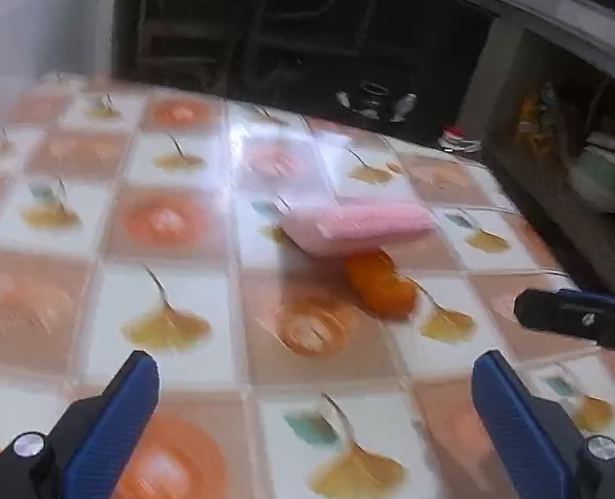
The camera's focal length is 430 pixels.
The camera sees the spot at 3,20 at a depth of 0.36 m.
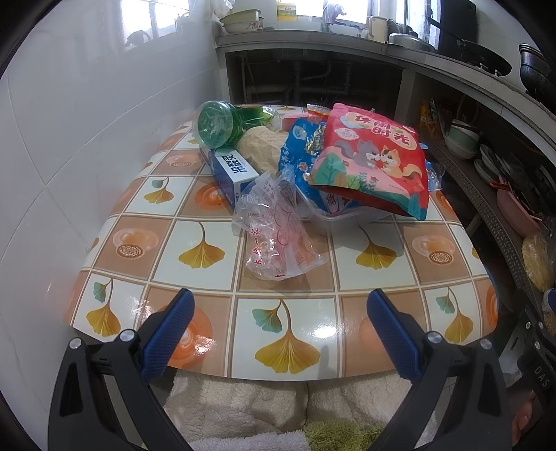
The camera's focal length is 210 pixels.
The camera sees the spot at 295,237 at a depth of 0.20 m.
